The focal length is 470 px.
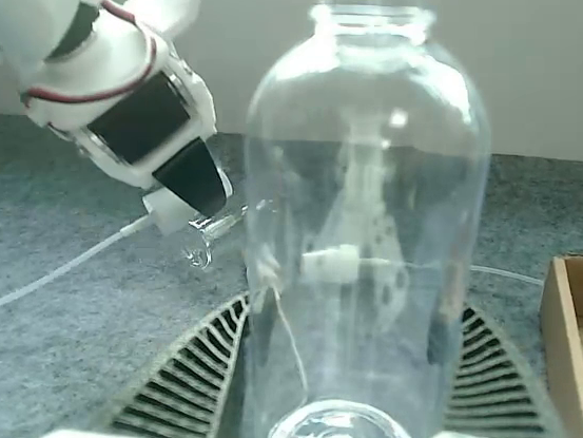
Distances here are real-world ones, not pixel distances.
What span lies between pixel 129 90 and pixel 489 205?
1.002 ft

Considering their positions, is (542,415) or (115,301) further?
(115,301)

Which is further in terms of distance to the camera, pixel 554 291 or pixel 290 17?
pixel 290 17

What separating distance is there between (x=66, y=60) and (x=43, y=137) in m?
0.414

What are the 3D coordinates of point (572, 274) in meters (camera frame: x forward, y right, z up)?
(0.261, 0.159, -0.032)

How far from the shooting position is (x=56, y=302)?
1.029 feet

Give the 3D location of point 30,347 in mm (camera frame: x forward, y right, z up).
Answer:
(284, -149, -73)

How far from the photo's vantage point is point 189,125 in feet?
0.598

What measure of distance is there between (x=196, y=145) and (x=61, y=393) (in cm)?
16.1

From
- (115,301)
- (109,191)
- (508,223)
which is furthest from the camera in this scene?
(109,191)

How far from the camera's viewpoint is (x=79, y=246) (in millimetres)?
362

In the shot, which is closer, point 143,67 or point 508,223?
point 143,67

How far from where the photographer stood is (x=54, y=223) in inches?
15.32

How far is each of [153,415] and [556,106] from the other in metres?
0.420

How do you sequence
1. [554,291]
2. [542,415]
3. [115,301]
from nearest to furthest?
[542,415]
[554,291]
[115,301]

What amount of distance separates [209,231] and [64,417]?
0.516 ft

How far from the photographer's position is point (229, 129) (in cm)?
51.7

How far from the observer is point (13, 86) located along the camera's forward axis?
553 millimetres

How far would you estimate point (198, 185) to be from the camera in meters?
0.198

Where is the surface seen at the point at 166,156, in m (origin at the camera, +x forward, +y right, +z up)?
(0.183, -0.047, 0.024)

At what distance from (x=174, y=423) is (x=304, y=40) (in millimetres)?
390

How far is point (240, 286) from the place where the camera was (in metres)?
0.317

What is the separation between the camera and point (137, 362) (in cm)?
27.0
